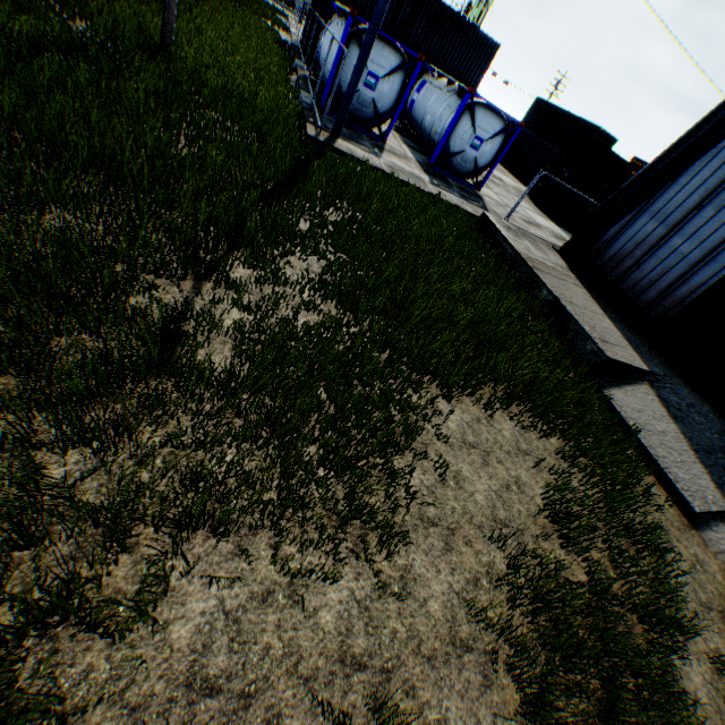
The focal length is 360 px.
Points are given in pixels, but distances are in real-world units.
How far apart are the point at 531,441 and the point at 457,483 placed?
6.30 feet

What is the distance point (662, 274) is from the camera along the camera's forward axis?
10008 mm

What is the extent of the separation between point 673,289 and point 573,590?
9.64 meters

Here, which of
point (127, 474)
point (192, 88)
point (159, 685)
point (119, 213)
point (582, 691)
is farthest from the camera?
point (192, 88)

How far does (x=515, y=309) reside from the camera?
8.62 meters

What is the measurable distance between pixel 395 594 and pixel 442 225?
9533mm

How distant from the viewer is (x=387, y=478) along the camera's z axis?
3.72 meters

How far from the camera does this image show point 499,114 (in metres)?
15.1

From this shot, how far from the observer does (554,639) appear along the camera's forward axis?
3.40 meters

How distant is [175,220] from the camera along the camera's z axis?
15.4 ft

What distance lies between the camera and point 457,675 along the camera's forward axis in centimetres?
283

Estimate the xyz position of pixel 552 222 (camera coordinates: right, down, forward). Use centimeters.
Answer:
(1105, -815, 2111)

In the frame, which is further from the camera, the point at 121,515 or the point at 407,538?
the point at 407,538

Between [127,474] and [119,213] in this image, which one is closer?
[127,474]

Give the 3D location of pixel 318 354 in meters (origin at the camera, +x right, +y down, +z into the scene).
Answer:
(-0.56, -0.11, 4.61)

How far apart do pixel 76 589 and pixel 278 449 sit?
1656 millimetres

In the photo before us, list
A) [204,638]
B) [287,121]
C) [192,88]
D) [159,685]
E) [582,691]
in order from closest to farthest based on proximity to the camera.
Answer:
[159,685], [204,638], [582,691], [192,88], [287,121]

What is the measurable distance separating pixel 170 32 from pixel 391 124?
822cm

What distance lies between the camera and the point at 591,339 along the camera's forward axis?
7871mm

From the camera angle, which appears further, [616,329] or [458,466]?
[616,329]

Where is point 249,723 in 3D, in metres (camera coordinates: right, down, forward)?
(-0.67, 2.15, 2.16)

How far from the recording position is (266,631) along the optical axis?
249 centimetres

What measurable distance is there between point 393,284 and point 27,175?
198 inches
